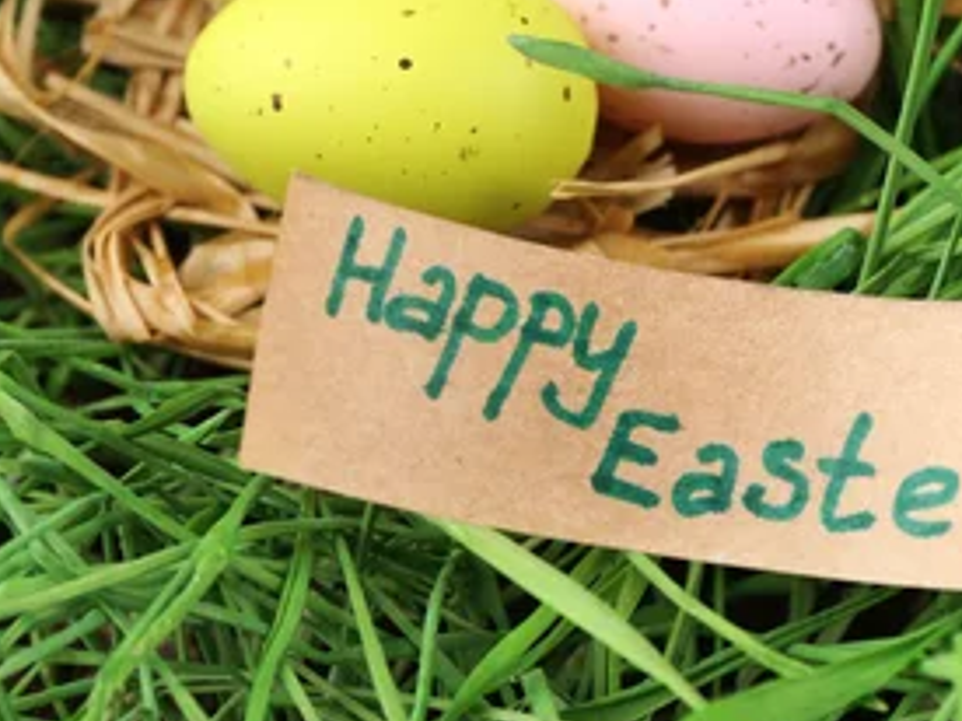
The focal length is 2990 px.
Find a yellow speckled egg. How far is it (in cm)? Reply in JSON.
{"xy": [397, 85], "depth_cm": 25.2}
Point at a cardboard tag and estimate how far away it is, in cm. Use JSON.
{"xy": [669, 404], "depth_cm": 23.6}
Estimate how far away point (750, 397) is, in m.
0.235
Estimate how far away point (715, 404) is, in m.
0.235
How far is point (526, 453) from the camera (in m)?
0.235
